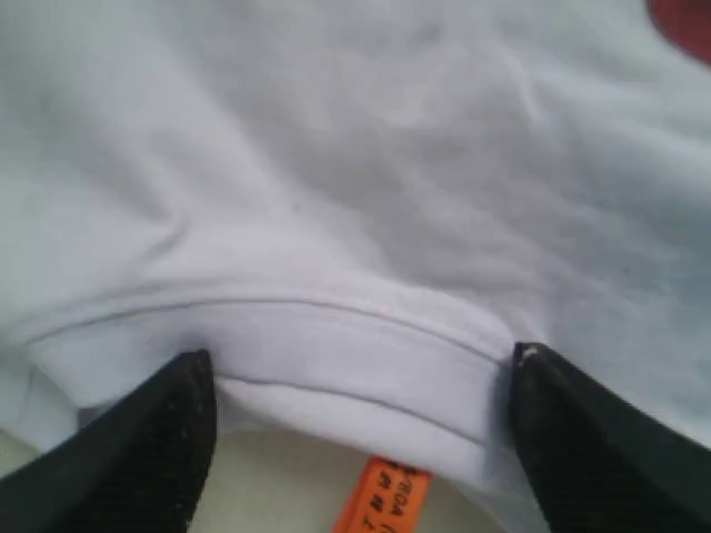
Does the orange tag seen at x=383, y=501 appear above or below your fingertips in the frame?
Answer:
The orange tag seen at x=383, y=501 appears below the fingertips in the frame.
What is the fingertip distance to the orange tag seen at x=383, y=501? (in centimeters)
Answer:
2.7 cm, roughly.
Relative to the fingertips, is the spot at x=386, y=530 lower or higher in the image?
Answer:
In the image, the spot at x=386, y=530 appears lower than the fingertips.
